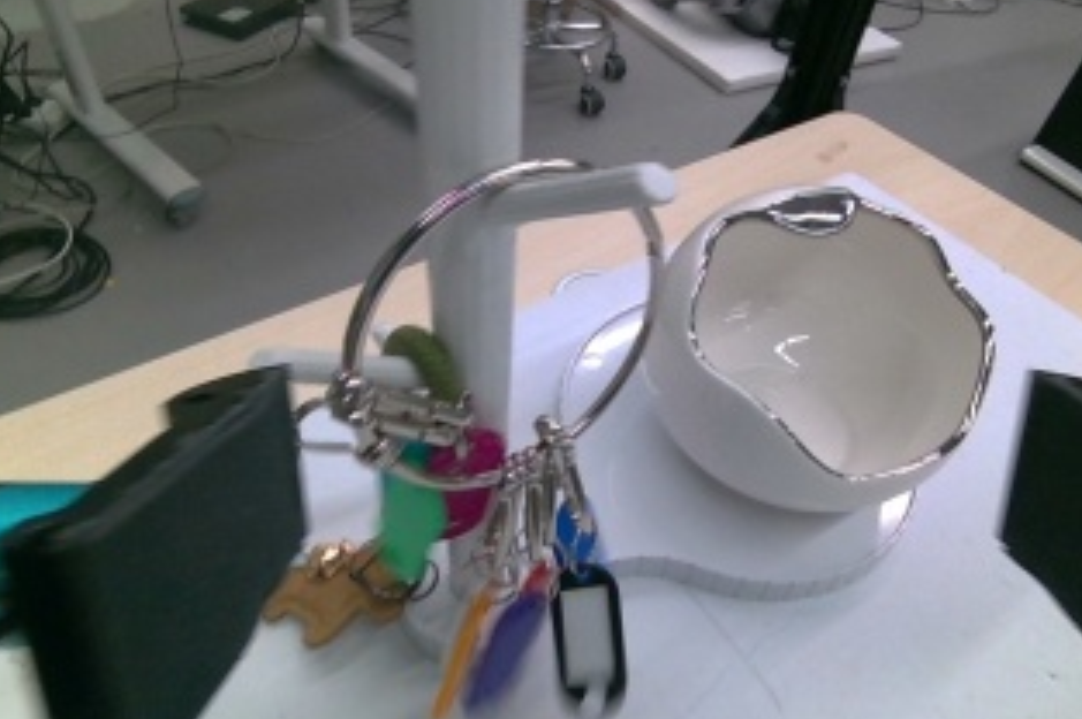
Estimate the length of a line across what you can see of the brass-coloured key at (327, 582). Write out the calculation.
Physical size: about 3.2 cm
Edge pixels: (316, 547), (342, 626)
Size in the image = sqrt((342 - 316)^2 + (626 - 547)^2) = 83 px
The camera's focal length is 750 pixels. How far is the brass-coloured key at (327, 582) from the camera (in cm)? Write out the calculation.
Depth = focal length * physical size / size in the image = 750 * 3.2 / 83 = 28.9 cm
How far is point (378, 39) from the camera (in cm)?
203.1
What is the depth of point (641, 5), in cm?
222.8
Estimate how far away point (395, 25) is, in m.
2.105
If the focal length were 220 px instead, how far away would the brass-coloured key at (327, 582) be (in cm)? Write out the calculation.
Depth = focal length * physical size / size in the image = 220 * 3.2 / 83 = 8.5 cm
